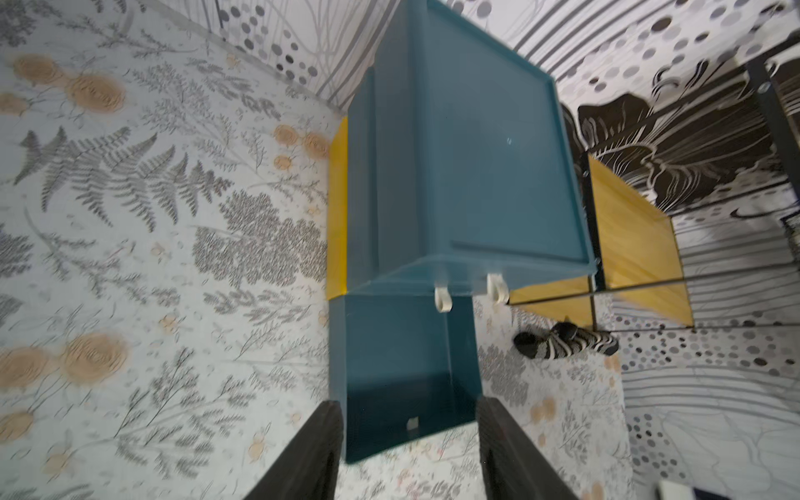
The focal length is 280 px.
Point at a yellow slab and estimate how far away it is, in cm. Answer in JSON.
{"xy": [337, 158], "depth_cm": 35.5}
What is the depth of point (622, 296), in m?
0.38
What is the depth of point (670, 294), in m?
0.47
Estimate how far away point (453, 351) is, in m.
0.41
